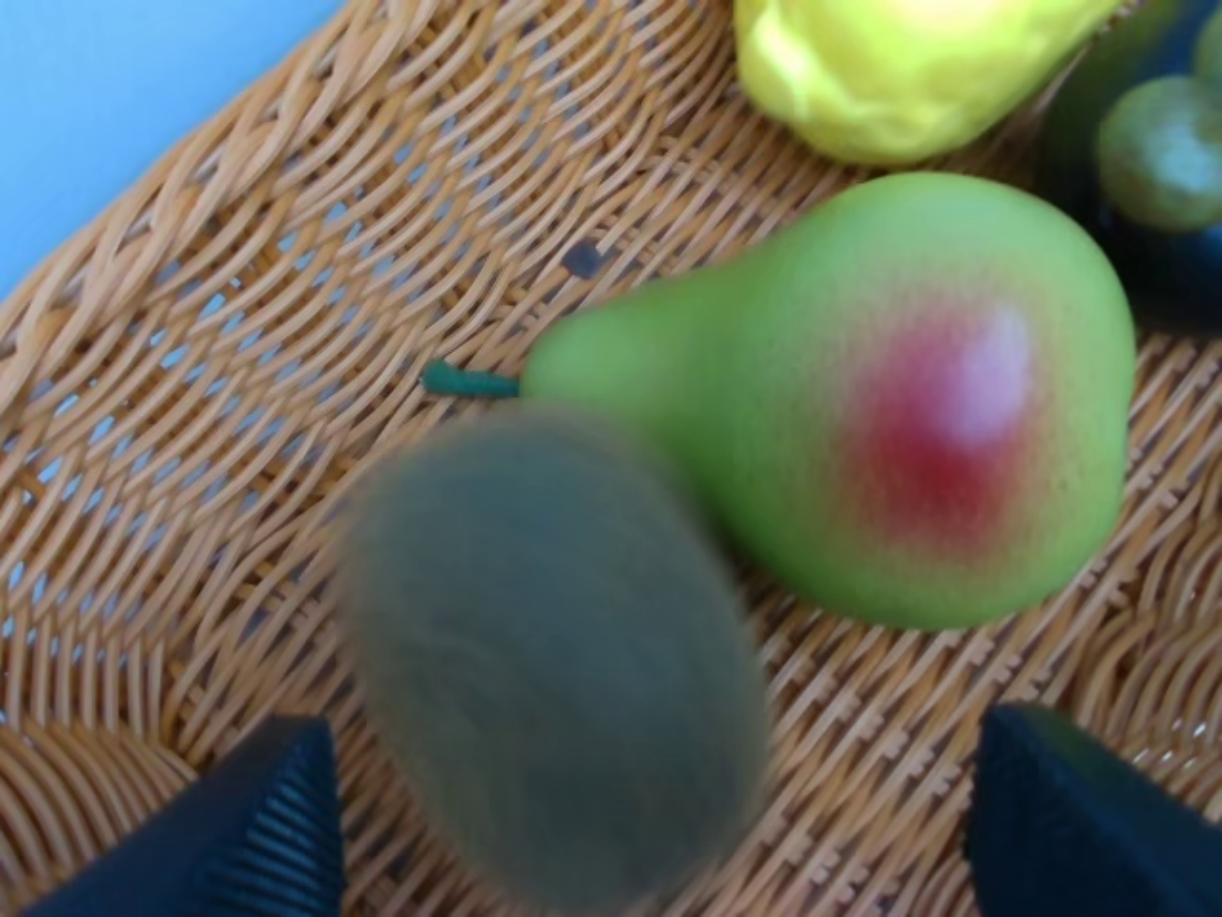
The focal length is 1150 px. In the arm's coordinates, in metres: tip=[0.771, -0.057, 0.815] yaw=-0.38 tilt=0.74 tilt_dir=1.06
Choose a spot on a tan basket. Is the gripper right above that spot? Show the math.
Tan basket: at (230, 383)
Where the gripper would land: (615, 772)
Offset right in the image ≈ -0.062 m
Offset up in the image ≈ 0.066 m
Image right, in the arm's axes = (cos(yaw), sin(yaw)) = (cos(-0.38), sin(-0.38)) = (0.929, -0.371)
Image up, in the arm's axes = (-sin(yaw), cos(yaw)) = (0.371, 0.929)
Move = offset right · image right + offset up · image up = -0.062 · (0.929, -0.371) + 0.066 · (0.371, 0.929) = (-0.033, 0.084) m
Target = tip + move = (0.771, -0.057) + (-0.033, 0.084) = (0.738, 0.027) m
Length of the move = √((-0.033)² + 0.084²) = 0.090 m
Lined up (within 0.02 m)? 0.090 ≥ 0.02, so no
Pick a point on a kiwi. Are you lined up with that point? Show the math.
Kiwi: at (554, 679)
Where the gripper would land: (615, 772)
Offset right in the image ≈ -0.009 m
Offset up in the image ≈ 0.012 m
Image right, in the arm's axes = (cos(yaw), sin(yaw)) = (cos(-0.38), sin(-0.38)) = (0.929, -0.371)
Image up, in the arm's axes = (-sin(yaw), cos(yaw)) = (0.371, 0.929)
Move = offset right · image right + offset up · image up = -0.009 · (0.929, -0.371) + 0.012 · (0.371, 0.929) = (-0.004, 0.014) m
Target = tip + move = (0.771, -0.057) + (-0.004, 0.014) = (0.767, -0.043) m
Length of the move = √((-0.004)² + 0.014²) = 0.015 m
Lined up (within 0.02 m)? 0.015 < 0.02, so yes
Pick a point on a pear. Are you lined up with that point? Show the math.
Pear: at (898, 402)
Where the gripper would land: (615, 772)
Offset right in the image ≈ 0.038 m
Offset up in the image ≈ 0.048 m
Image right, in the arm's axes = (cos(yaw), sin(yaw)) = (cos(-0.38), sin(-0.38)) = (0.929, -0.371)
Image up, in the arm's axes = (-sin(yaw), cos(yaw)) = (0.371, 0.929)
Move = offset right · image right + offset up · image up = 0.038 · (0.929, -0.371) + 0.048 · (0.371, 0.929) = (0.053, 0.030) m
Target = tip + move = (0.771, -0.057) + (0.053, 0.030) = (0.824, -0.027) m
Length of the move = √(0.053² + 0.030²) = 0.061 m
Lined up (within 0.02 m)? 0.061 ≥ 0.02, so no
